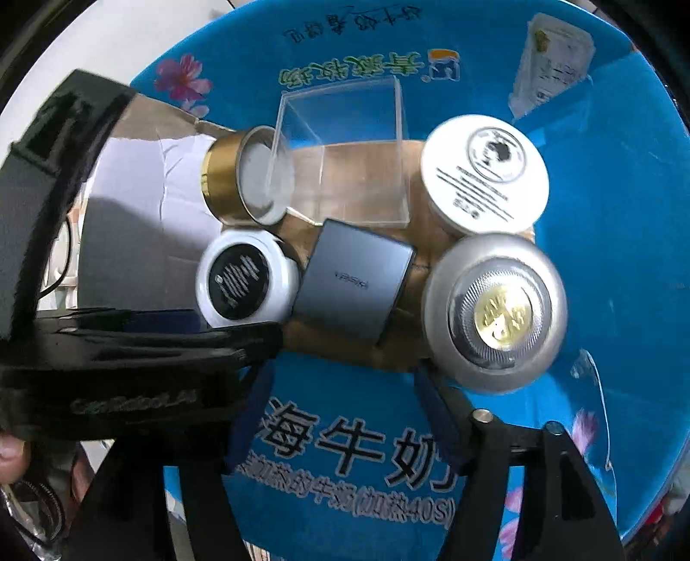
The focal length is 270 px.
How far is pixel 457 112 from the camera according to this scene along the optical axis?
0.11m

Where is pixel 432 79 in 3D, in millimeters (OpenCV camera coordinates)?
(45, -105, 93)

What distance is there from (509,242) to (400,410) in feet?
0.32

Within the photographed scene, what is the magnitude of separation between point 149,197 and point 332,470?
197 mm

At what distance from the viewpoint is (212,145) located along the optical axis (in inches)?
3.82

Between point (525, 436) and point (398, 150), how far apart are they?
0.484 feet

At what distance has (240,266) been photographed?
0.437 feet

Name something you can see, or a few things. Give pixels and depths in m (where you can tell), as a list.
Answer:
- clear acrylic box [345,156]
- white labelled jar [485,173]: 0.087 m
- blue cardboard box [625,216]
- silver round tin [494,313]
- brown box floor [328,345]: 0.151 m

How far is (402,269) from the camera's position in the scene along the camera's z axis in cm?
11.3

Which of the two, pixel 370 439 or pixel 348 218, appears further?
pixel 348 218

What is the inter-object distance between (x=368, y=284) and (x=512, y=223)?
2.65 inches

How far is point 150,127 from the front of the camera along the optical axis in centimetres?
11.7

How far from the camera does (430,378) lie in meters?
0.09

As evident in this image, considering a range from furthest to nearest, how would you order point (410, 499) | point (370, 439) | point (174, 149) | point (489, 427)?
point (174, 149), point (370, 439), point (410, 499), point (489, 427)

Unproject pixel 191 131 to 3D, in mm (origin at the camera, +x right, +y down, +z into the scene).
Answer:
(-105, -112, 138)

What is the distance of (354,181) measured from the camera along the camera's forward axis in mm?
145

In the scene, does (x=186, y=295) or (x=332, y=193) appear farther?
(x=186, y=295)

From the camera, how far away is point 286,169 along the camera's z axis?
0.456ft
